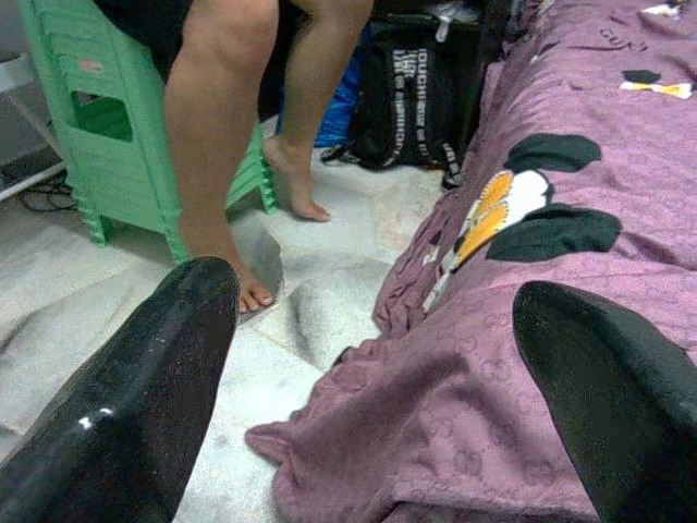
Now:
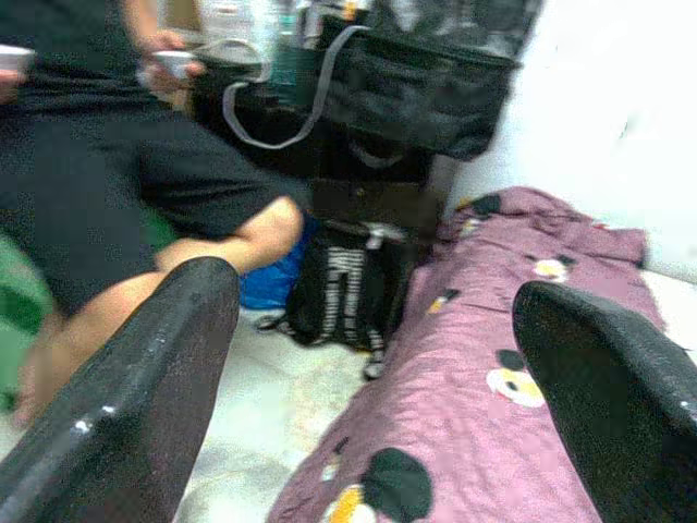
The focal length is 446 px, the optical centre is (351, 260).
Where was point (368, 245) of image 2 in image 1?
[437, 37]
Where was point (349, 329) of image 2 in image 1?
[421, 142]
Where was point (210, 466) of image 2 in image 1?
[309, 268]
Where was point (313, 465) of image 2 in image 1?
[411, 257]
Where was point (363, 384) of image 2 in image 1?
[443, 193]
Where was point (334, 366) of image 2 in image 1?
[410, 183]
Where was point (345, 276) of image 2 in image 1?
[412, 82]
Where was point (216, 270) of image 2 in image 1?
on the gripper
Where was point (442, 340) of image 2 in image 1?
[555, 70]
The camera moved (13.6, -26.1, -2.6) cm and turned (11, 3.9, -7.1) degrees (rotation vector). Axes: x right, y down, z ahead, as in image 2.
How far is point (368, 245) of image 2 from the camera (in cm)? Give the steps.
Same point in image 1: (437, 37)
Lens distortion: small
With the camera's turn undone = (437, 37) rotated by (-11, -3.9, 7.1) degrees = (421, 147)
Disparity in y = 147 - 245 = -98 px
Pixels from centre = 147 - 260 = -113 px
Depth = (focal length * move down - pixels from centre * move ahead) / disparity = (446 * (-26.1) - (-113) * (-2.6)) / (-98) = (-11640.6 - 293.8) / (-98) = -11934.4 / (-98) = 121.8 cm
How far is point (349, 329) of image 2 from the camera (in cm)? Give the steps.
Same point in image 1: (421, 142)
Lens distortion: small
With the camera's turn undone = (421, 142) rotated by (-11, -3.9, 7.1) degrees = (397, 238)
Disparity in y = 238 - 329 = -91 px
Pixels from centre = 238 - 260 = -22 px
Depth = (focal length * move down - pixels from centre * move ahead) / disparity = (446 * (-26.1) - (-22) * (-2.6)) / (-91) = (-11640.6 - 57.2) / (-91) = -11697.8 / (-91) = 128.5 cm
